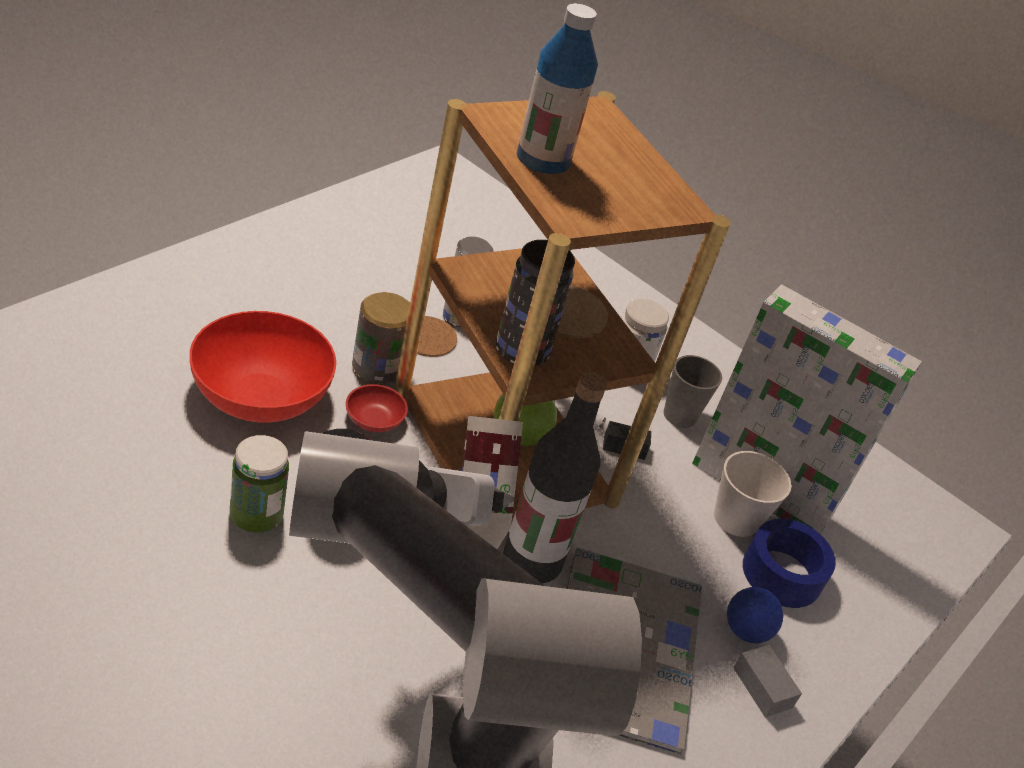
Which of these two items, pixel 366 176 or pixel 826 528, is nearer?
pixel 826 528

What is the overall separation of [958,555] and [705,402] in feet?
1.32

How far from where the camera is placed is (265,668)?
1266 mm

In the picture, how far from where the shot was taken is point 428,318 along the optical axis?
68.88 inches

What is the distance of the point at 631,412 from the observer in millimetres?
1694

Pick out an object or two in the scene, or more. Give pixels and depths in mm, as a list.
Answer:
- box (807, 402): 1482 mm
- cup (690, 389): 1633 mm

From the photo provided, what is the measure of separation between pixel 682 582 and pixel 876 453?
1.482 feet

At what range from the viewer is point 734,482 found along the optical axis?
1579mm

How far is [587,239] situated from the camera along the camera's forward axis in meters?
1.19

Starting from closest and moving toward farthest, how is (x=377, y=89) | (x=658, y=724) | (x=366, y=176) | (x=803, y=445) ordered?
(x=658, y=724) < (x=803, y=445) < (x=366, y=176) < (x=377, y=89)

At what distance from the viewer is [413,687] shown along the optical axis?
128.6 cm

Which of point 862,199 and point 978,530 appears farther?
point 862,199

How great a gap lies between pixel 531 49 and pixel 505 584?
3.45m

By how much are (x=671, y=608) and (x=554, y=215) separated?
52.1cm

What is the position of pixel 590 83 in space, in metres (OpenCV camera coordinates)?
(0.080, -0.306, 1.199)

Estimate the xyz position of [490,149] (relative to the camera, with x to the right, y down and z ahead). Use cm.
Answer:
(-2.3, -25.3, 127.1)

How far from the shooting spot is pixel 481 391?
163.9cm

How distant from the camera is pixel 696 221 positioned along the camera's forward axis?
4.086 feet
